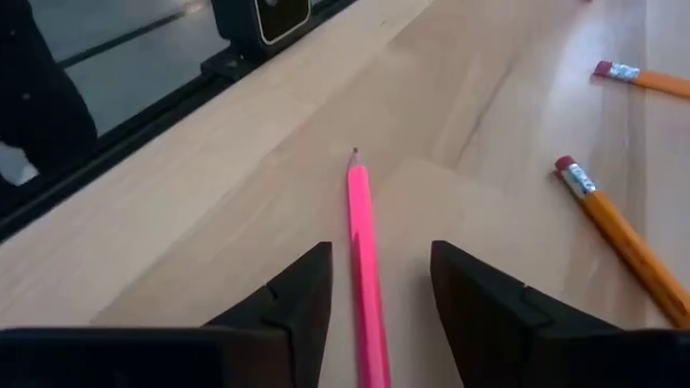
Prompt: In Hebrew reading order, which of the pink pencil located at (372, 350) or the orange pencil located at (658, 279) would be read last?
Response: The pink pencil.

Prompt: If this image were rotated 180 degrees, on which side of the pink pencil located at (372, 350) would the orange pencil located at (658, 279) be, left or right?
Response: Left.

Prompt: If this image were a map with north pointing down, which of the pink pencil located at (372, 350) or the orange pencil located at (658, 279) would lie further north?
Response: The pink pencil.

